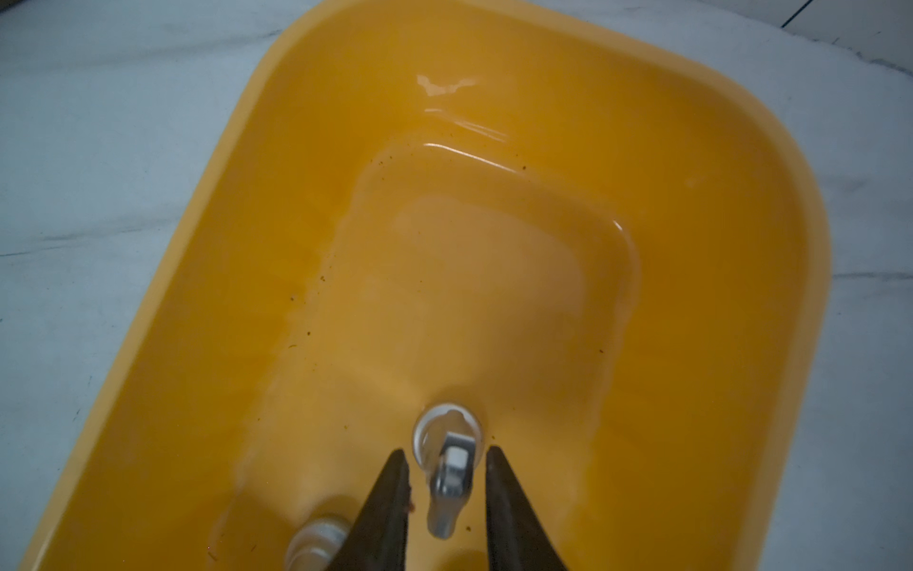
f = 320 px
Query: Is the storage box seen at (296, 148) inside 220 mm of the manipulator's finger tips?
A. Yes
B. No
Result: A. Yes
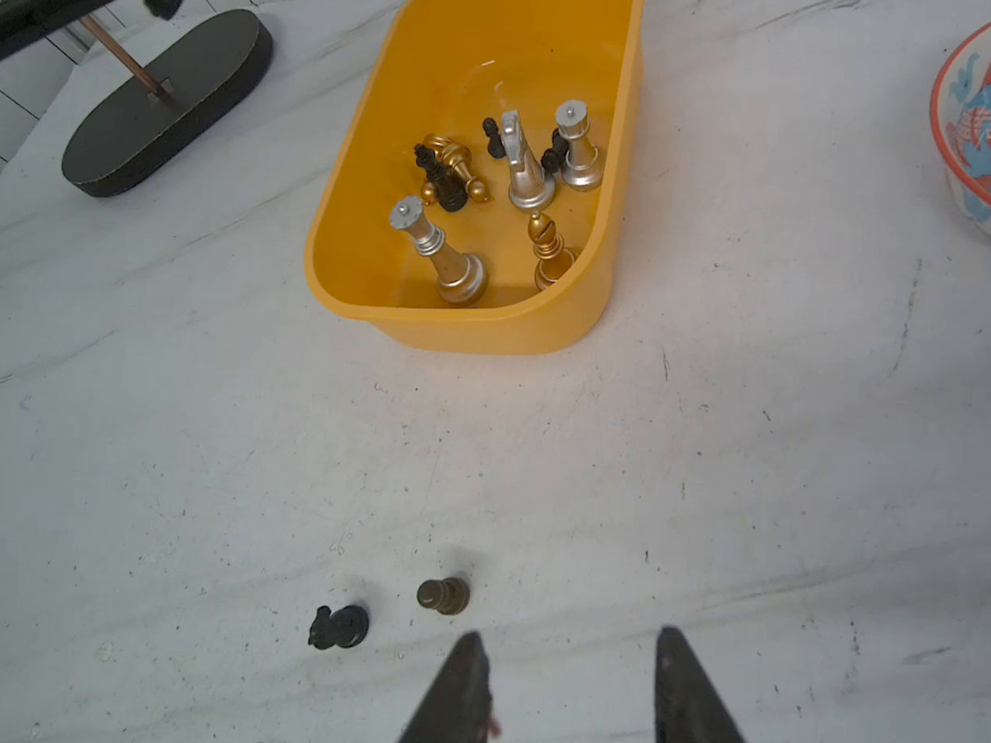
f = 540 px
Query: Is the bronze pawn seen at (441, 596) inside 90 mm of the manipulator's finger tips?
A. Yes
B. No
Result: B. No
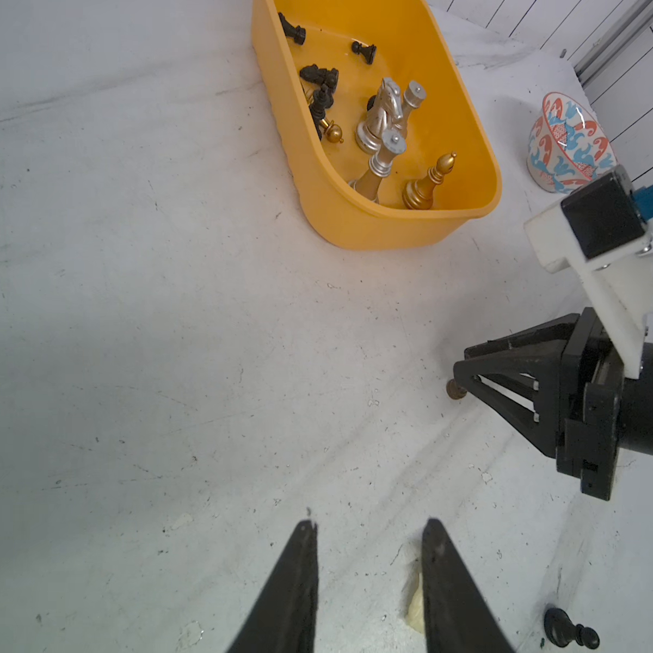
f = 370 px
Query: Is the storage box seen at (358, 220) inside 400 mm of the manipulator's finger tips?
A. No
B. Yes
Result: B. Yes
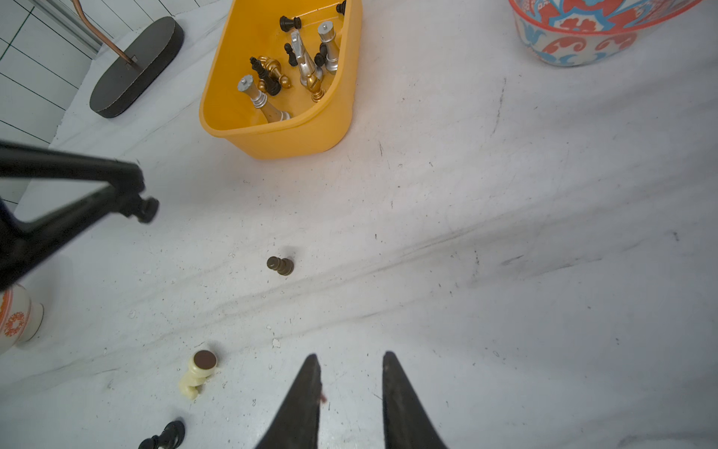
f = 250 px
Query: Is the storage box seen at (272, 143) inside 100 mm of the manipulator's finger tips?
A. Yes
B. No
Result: B. No
